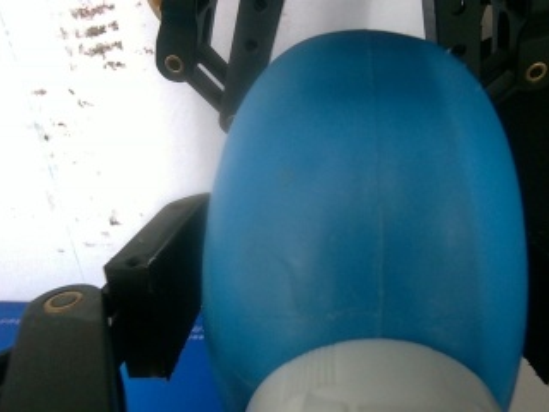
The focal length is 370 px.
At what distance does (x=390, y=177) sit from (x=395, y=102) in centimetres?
1.5

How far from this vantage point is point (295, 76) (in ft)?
0.24

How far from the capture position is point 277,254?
0.06 meters

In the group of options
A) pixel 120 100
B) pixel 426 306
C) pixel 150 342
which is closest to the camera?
pixel 426 306

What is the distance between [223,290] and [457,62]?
65mm

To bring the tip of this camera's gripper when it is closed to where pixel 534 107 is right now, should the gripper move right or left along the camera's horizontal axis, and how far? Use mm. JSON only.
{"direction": "right", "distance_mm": 216}

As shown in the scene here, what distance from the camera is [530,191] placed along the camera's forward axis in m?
0.36

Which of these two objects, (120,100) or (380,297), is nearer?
(380,297)

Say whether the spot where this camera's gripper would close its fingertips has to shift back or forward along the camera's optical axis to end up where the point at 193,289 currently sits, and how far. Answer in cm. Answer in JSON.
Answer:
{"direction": "back", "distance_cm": 1.7}

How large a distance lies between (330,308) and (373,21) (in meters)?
0.21

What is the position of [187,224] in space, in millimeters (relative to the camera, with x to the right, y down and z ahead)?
(-21, 4, 92)

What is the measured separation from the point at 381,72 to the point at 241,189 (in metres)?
0.04

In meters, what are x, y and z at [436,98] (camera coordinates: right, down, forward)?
(0.030, -0.020, 0.066)

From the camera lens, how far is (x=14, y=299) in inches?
13.39

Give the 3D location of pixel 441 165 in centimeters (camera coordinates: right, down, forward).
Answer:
(2.9, -0.7, 6.1)

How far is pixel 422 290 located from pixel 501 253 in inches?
0.64

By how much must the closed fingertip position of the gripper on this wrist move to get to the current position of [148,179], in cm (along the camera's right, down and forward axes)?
(-11.1, -2.6, 16.8)

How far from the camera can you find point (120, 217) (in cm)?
29.5

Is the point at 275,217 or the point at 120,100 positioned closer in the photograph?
the point at 275,217

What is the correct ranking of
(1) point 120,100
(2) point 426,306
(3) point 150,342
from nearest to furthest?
(2) point 426,306 < (3) point 150,342 < (1) point 120,100

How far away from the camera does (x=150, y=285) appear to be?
0.07 metres

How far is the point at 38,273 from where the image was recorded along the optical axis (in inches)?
12.83

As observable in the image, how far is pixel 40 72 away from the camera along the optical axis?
261 mm

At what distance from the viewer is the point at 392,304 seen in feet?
0.19

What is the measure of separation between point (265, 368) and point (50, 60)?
0.27m

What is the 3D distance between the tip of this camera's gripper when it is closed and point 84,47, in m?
0.23
